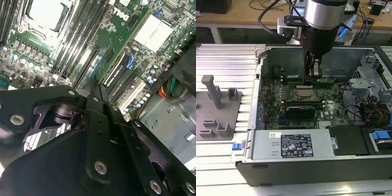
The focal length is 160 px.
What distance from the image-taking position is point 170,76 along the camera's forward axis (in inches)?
10.99

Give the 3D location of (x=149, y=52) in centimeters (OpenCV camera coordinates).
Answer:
(8.7, -7.7, 27.9)

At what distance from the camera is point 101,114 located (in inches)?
4.17

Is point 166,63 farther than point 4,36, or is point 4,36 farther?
point 166,63

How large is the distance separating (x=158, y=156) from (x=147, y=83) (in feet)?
0.703

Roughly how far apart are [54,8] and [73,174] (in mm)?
240

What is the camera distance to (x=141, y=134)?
118 millimetres

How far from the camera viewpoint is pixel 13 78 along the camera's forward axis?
29.0cm

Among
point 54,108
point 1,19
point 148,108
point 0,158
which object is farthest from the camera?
point 148,108

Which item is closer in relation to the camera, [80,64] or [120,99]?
[80,64]

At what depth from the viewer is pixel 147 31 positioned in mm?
252

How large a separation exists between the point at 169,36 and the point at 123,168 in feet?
0.821

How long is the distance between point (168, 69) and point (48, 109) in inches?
9.74

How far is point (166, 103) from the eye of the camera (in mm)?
284

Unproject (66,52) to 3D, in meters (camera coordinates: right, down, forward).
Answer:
(-0.053, -0.077, 0.273)

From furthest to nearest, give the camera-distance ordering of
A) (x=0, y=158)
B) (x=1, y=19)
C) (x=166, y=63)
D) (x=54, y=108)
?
(x=166, y=63) → (x=1, y=19) → (x=54, y=108) → (x=0, y=158)

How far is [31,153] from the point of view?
6.4cm

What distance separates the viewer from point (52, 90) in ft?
0.345

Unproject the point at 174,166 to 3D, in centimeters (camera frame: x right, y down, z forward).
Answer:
(4.4, 4.0, 9.8)

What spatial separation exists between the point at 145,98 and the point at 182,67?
0.089 metres

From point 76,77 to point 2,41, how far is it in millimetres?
140

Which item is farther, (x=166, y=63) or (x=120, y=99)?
(x=120, y=99)

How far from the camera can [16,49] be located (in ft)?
0.877
